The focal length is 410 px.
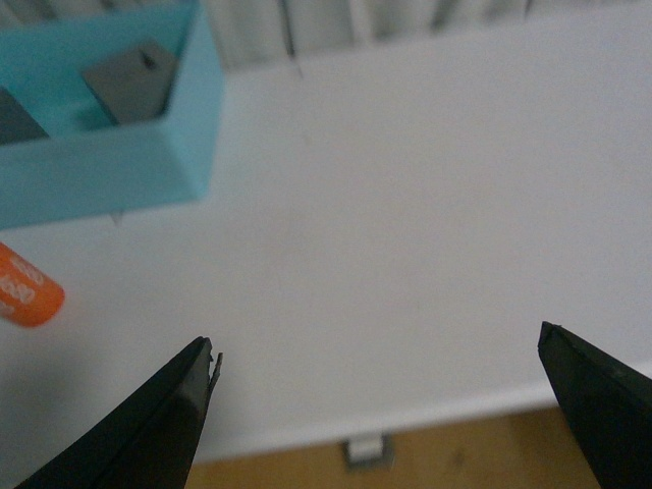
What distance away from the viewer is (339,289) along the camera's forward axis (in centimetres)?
35.0

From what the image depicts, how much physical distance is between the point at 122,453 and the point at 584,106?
52.2 centimetres

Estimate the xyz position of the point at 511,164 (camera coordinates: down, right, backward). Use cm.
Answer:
(-8.5, 18.6, -40.5)

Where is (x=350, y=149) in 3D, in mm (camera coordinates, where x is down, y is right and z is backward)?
(-111, 27, -449)

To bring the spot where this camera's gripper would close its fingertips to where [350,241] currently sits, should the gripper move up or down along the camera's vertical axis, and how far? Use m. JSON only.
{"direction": "up", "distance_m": 0.029}

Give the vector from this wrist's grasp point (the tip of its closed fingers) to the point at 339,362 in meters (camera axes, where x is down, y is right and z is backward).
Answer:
(0.065, 0.002, -0.212)

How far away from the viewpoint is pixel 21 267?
334 mm

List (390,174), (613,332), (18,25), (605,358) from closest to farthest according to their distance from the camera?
(605,358), (613,332), (390,174), (18,25)

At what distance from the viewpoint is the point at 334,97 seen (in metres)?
0.506

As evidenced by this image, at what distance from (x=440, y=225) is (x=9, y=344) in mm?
404

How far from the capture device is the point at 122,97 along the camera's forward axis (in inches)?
16.32

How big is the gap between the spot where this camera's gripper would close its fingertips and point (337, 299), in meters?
0.246

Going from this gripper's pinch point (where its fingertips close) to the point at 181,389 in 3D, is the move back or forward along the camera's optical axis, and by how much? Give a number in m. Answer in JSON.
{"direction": "back", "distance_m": 0.019}

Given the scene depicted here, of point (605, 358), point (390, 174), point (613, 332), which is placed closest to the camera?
point (605, 358)

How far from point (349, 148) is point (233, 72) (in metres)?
0.237

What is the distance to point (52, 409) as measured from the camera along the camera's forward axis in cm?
31.9

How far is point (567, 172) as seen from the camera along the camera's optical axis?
38.9 centimetres

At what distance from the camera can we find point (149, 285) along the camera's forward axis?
0.378 m

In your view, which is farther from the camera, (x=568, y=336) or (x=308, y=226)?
(x=308, y=226)

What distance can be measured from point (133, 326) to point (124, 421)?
31.6cm

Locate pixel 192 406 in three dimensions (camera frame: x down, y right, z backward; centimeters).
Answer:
(3.4, -2.9, -8.7)

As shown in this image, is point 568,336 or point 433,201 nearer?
point 568,336

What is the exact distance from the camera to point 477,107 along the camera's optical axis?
461 mm

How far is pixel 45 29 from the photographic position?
46.7 cm

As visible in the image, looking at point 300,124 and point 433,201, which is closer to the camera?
point 433,201

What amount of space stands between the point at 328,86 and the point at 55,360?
42.4cm

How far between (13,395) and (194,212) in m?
0.220
